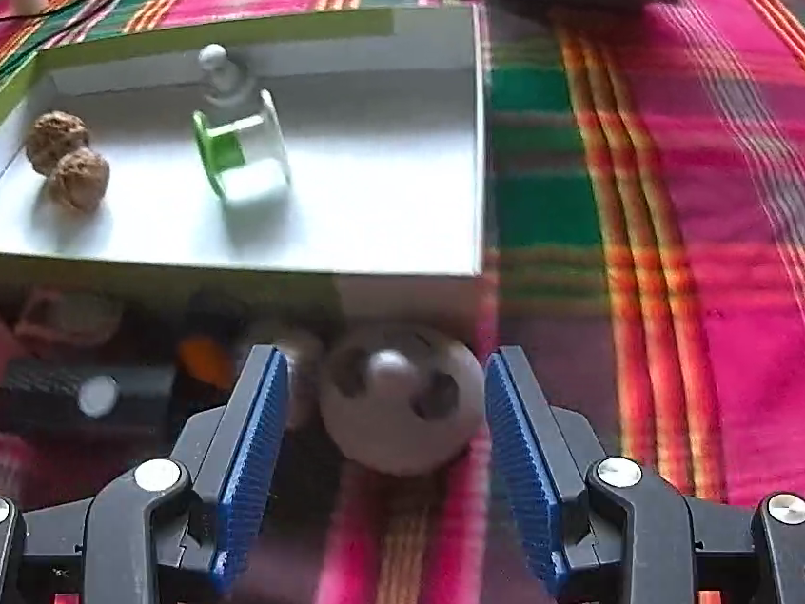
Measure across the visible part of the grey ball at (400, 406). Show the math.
True span ≈ 4.1 cm
Edge pixels: (400, 324), (400, 477)
Span in the image = 477 − 324 = 153 px
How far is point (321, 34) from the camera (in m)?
0.259
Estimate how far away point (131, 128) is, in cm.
26.7
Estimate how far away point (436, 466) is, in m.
0.142
